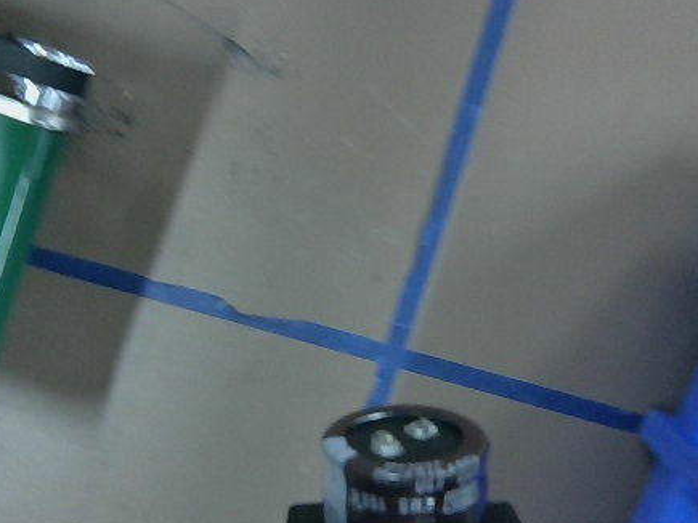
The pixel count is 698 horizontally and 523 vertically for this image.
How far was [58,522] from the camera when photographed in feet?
1.182

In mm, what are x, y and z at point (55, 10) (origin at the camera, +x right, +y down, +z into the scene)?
(-127, -109, 322)

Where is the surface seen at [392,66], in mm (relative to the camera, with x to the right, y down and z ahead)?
(19, -84, 321)

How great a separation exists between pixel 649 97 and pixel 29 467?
13.05 inches

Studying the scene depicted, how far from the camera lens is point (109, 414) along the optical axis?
13.76 inches

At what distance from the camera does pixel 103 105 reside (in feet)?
1.072

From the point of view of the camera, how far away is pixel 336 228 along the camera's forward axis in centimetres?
33.3

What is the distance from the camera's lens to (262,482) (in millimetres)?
354

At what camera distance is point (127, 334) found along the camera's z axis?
13.49 inches

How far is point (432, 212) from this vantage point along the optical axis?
13.01 inches

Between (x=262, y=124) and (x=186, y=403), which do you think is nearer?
(x=262, y=124)

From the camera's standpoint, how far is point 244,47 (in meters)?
0.322

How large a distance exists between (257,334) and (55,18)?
0.539ft

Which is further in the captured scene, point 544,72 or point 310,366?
point 310,366

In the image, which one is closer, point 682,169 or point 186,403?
point 682,169

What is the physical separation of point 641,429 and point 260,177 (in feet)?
0.686

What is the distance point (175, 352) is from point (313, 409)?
0.228ft

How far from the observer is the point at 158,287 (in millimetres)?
339

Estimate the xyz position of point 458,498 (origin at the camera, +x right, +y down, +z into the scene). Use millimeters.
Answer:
(18, 38, 120)

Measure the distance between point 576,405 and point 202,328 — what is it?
176 mm

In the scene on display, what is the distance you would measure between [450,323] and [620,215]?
0.291 feet
